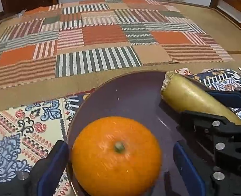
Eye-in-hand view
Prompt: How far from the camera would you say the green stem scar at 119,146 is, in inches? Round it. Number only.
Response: 4

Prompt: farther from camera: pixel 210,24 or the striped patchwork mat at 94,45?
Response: pixel 210,24

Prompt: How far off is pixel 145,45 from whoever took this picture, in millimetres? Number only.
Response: 632

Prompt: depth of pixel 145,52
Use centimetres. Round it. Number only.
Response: 60

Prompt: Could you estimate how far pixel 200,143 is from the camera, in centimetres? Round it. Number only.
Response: 16

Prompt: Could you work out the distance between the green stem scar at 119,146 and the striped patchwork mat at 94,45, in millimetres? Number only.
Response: 574

